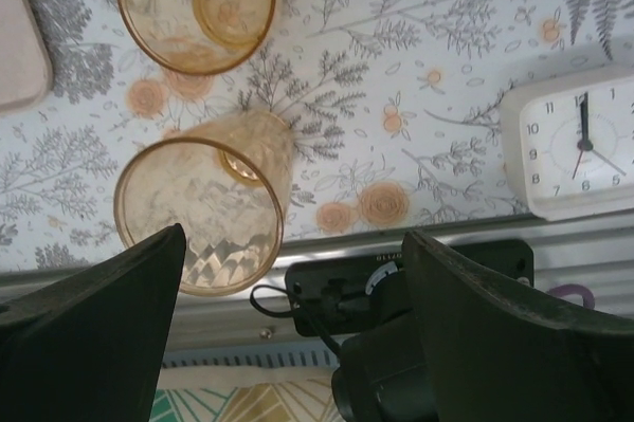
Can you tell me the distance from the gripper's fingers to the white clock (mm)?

224 millimetres

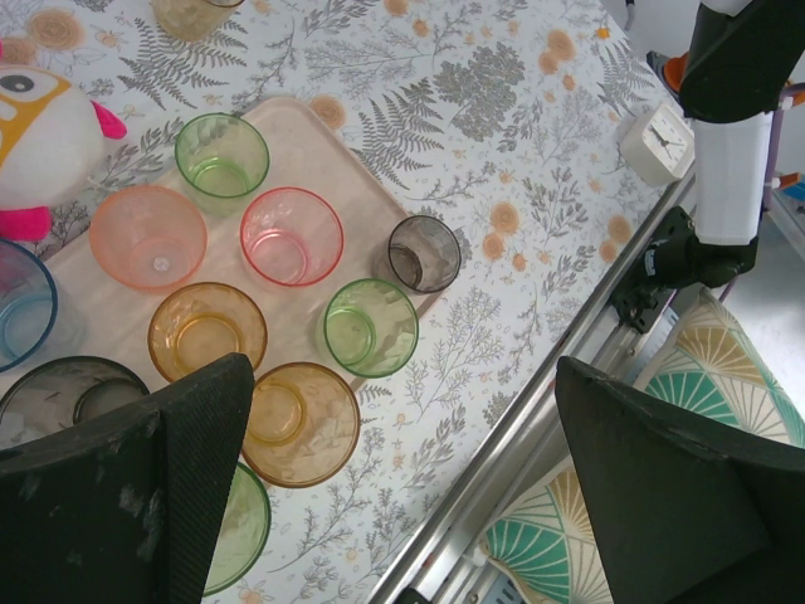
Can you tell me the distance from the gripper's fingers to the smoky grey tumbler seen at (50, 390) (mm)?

302 millimetres

